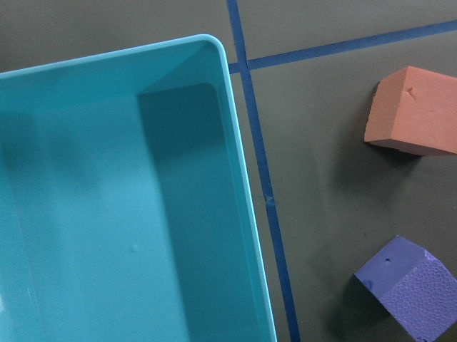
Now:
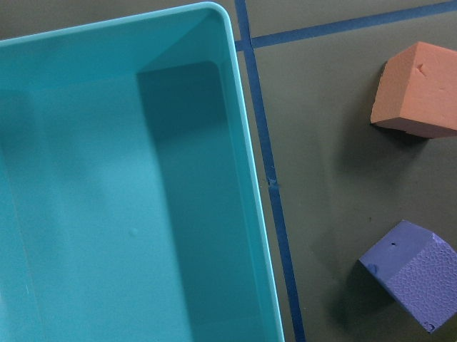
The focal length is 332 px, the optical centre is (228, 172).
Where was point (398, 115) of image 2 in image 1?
[390, 136]
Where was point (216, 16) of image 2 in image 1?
[211, 47]
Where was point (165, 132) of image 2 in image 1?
[164, 151]
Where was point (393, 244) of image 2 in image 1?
[387, 260]
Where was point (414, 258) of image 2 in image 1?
[406, 275]
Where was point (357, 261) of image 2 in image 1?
[352, 275]
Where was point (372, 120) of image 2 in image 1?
[365, 139]
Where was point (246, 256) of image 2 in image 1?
[244, 272]
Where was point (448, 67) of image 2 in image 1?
[438, 90]
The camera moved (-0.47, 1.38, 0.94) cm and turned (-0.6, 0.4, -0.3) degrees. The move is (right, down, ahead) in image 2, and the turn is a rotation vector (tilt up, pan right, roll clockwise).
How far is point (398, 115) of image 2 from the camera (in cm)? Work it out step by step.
Match in image 1: (390, 136)
Lens distortion: small
Without the rotation = (390, 136) rotated by (0.6, -0.4, 0.3) degrees = (388, 133)
Parallax in y = 133 - 115 = 18 px
Pixels from centre = 133 - 172 = -39 px
Depth = (focal length × move down - pixels from centre × move ahead) / parallax = (332 × 1.38 - (-39) × 0.94) / 18 = (458.16 - (-36.66)) / 18 = 494.82 / 18 = 27.5 cm
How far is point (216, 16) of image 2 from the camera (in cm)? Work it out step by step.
Match in image 1: (211, 47)
Lens distortion: small
Without the rotation = (211, 47) rotated by (0.6, -0.4, 0.3) degrees = (209, 43)
Parallax in y = 43 - 16 = 27 px
Pixels from centre = 43 - 172 = -129 px
Depth = (focal length × move down - pixels from centre × move ahead) / parallax = (332 × 1.38 - (-129) × 0.94) / 27 = (458.16 - (-121.26)) / 27 = 579.42 / 27 = 21.5 cm
